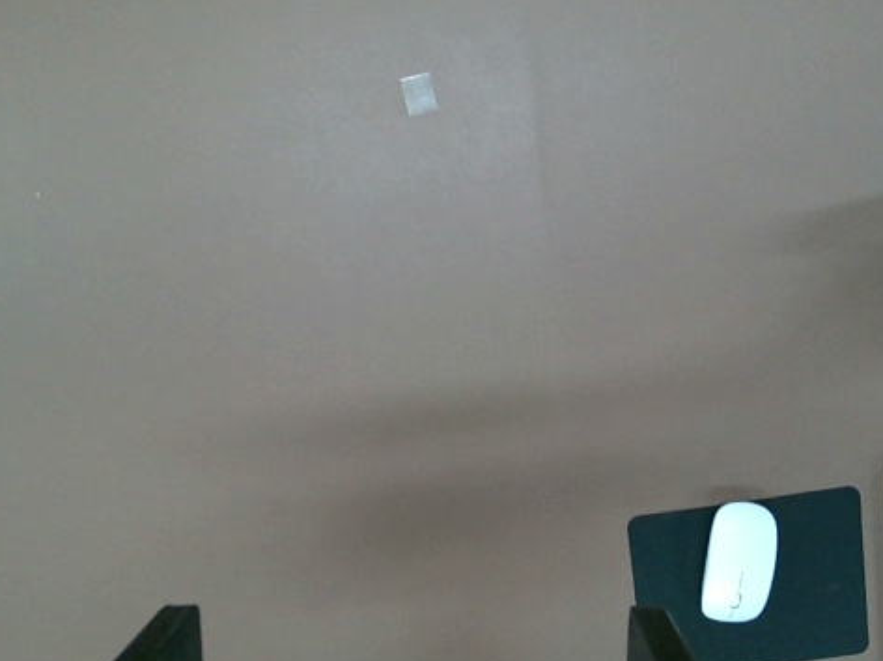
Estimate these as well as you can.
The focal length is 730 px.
Estimate the white mouse's real width, not how big it looks in the image.
Answer:
6.1 cm
Longest side of the white mouse — how long?
Answer:
11.2 cm
How far is the white mouse from me, looking through this camera?
Answer:
62.9 cm
